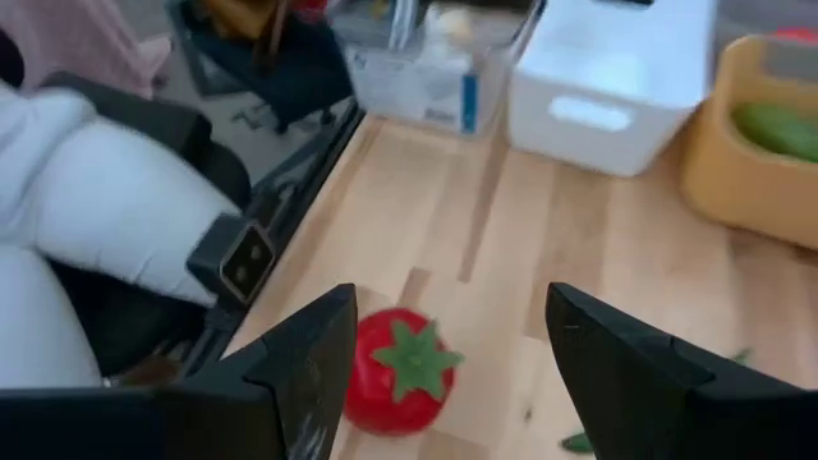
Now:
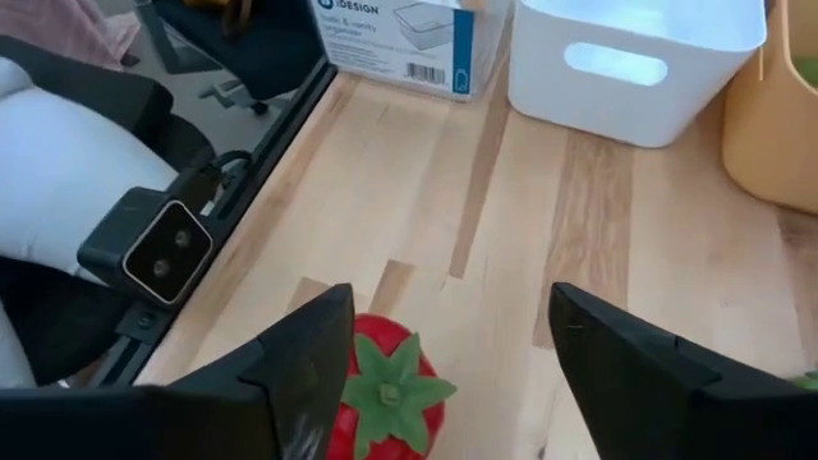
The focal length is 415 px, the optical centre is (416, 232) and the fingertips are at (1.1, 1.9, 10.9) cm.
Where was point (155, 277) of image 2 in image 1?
[238, 281]
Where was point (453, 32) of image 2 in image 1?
[461, 87]
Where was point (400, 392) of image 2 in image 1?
[423, 361]
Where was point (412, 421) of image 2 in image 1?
[432, 379]
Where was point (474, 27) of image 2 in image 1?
[478, 84]
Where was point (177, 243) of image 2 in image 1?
[252, 255]
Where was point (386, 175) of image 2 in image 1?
[408, 200]
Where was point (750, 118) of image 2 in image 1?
[698, 157]
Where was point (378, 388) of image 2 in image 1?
[408, 358]
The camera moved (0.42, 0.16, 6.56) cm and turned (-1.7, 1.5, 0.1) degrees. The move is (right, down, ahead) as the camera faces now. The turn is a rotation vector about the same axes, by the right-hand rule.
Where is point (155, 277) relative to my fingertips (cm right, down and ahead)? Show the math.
In image 1: (238, 281)
Lens distortion: small
Without the rotation = (238, 281) rotated by (1.7, -1.5, -0.1) degrees = (226, 269)
Disparity in x = 226 - 155 = 71 px
Pixels from centre = 226 - 416 = -190 px
Depth = (focal length * move right - pixels from centre * move ahead) / disparity = (415 * 0.42 - (-190) * 6.56) / 71 = (174.3 - (-1246.4)) / 71 = 1420.7 / 71 = 20.0 cm
Right of the camera ≈ -12.8 cm
Down from the camera ≈ 2.2 cm
Offset = (right, down, depth) - fingertips = (-12.8, 2.2, 20.0) - (1.1, 1.9, 10.9) = (-13.9, 0.3, 9.1) cm
Between the fingers? no
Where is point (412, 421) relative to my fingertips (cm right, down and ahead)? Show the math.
In image 1: (432, 379)
Lens distortion: small
Without the rotation = (432, 379) rotated by (1.7, -1.5, -0.1) degrees = (421, 365)
Disparity in y = 365 - 421 = -56 px
Pixels from centre = 365 - 232 = 133 px
Depth = (focal length * move down - pixels from centre * move ahead) / disparity = (415 * 0.16 - 133 * 6.56) / (-56) = (66.4 - 872.48) / (-56) = -806.08 / (-56) = 14.4 cm
Right of the camera = (x - centre x) * depth / focal length = (412 - 416) * 14.4 / 415 = -0.1 cm
Down from the camera = (y - centre y) * depth / focal length = (421 - 232) * 14.4 / 415 = 6.6 cm
Offset = (right, down, depth) - fingertips = (-0.1, 6.6, 14.4) - (1.1, 1.9, 10.9) = (-1.2, 4.7, 3.5) cm
Between the fingers? no
